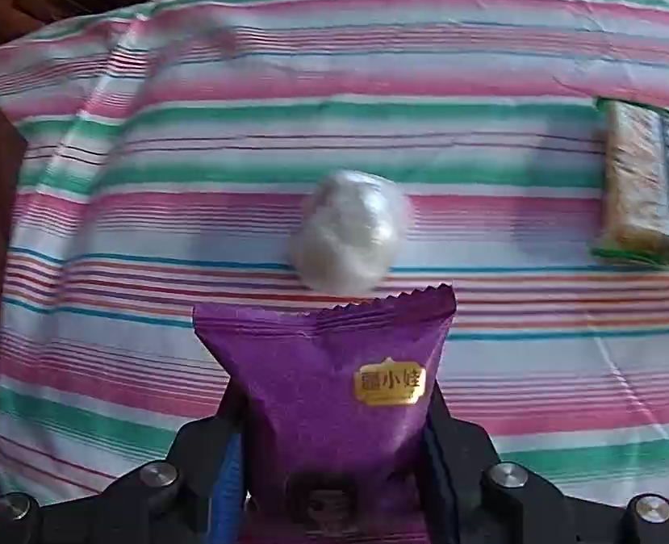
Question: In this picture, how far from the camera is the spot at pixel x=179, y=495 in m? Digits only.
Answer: 0.07

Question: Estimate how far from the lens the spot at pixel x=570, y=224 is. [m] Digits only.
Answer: 0.21

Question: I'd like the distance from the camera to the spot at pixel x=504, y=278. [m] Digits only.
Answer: 0.20

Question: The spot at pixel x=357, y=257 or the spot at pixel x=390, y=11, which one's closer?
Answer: spot at pixel x=357, y=257

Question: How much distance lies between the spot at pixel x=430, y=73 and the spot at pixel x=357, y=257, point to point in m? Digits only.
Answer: 0.15

